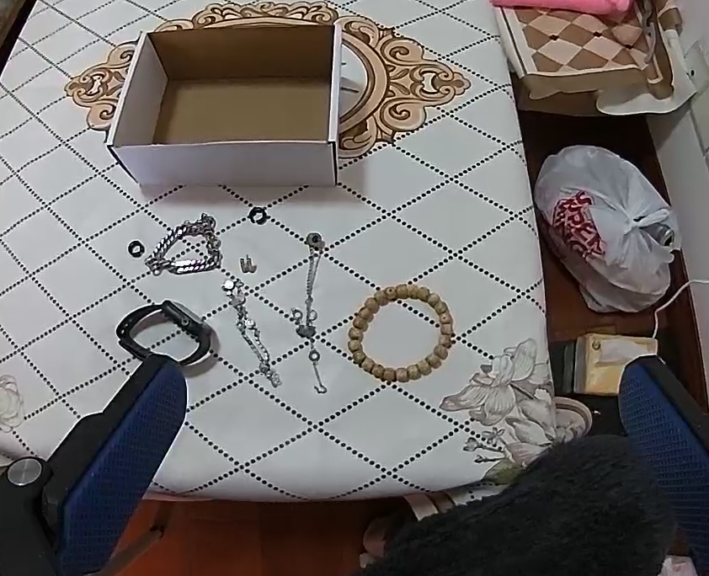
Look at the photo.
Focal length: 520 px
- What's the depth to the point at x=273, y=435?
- 374 mm
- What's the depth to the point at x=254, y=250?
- 414 mm
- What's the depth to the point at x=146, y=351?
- 389 mm
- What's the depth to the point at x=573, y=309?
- 830 mm
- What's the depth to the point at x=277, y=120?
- 445 mm
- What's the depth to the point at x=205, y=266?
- 407 mm
